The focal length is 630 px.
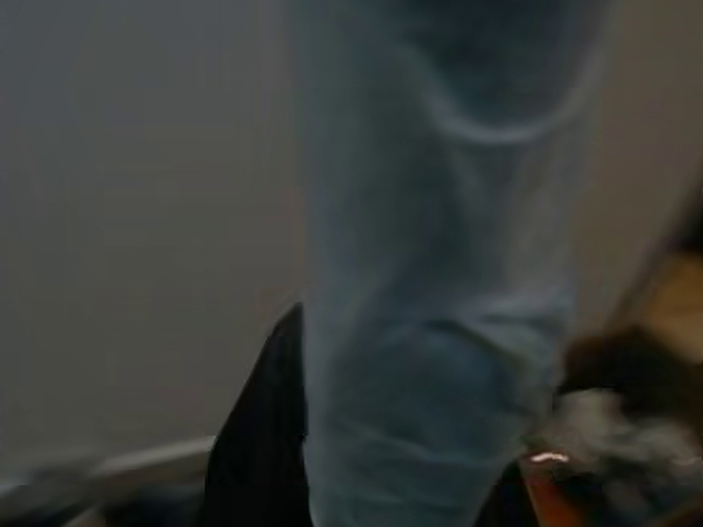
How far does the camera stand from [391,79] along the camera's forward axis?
0.05 meters

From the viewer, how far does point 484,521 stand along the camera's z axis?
68 mm

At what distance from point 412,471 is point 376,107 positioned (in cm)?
3.3

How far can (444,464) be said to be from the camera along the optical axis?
6.0cm

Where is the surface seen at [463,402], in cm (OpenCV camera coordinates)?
(1.0, 1.2, 5.8)

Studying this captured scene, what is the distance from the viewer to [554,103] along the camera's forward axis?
0.05 metres

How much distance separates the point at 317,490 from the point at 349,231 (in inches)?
1.06

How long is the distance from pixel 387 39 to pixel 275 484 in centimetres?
4.6

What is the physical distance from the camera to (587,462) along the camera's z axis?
860mm

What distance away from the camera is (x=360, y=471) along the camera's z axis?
0.197ft

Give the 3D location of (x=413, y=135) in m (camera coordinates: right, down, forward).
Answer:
(0.005, -0.010, 0.049)

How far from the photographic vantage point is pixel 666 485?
2.886 feet

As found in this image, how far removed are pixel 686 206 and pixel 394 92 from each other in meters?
0.90

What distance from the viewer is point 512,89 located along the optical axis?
4.8 cm

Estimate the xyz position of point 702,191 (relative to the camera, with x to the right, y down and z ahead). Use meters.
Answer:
(0.447, -0.093, 0.836)

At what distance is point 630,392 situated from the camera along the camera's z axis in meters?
0.99

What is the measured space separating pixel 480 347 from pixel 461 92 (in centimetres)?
2.2
